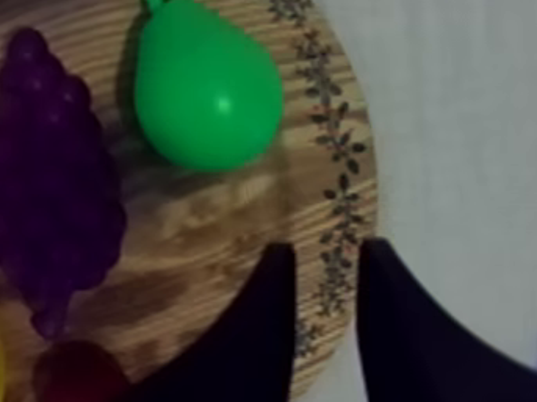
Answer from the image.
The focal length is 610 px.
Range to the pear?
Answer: 10.5 inches
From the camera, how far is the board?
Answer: 13.8 inches
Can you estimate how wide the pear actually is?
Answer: 2.7 inches
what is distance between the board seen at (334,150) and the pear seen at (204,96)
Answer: 4.1 inches
